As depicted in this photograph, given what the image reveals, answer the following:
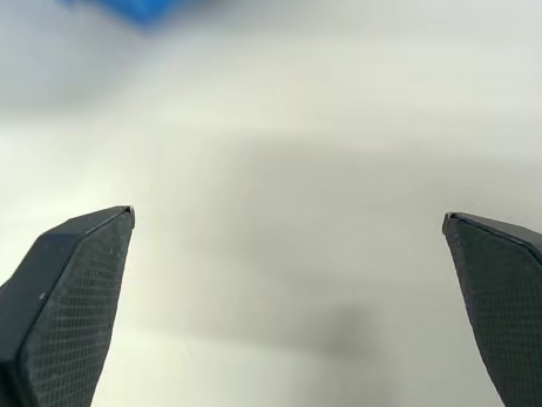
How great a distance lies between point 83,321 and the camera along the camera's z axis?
0.234ft

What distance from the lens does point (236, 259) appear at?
12.6 centimetres

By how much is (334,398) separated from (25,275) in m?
0.070

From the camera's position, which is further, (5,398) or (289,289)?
(289,289)

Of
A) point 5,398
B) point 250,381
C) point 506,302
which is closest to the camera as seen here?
point 5,398

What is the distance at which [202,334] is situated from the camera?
114 mm

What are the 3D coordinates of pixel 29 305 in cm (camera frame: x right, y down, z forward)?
(-3.2, 1.4, 6.0)

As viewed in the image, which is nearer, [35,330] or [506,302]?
[35,330]

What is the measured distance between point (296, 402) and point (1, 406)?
0.212 ft

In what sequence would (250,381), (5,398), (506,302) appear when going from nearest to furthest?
(5,398), (506,302), (250,381)

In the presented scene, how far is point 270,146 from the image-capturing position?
148mm

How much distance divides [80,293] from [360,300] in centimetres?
7.0

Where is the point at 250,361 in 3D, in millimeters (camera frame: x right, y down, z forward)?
(-5, 38, 111)

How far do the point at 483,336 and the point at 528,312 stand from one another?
0.015 meters

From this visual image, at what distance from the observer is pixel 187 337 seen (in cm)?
11.3

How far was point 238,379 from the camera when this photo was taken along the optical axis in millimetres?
108

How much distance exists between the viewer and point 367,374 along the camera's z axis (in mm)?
103

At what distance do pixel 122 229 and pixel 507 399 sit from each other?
0.249 feet

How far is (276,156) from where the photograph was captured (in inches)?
5.72

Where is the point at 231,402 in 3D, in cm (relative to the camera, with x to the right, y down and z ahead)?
(-0.9, 4.5, 10.5)

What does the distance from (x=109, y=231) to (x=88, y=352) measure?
0.022 metres

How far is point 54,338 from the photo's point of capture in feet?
0.205
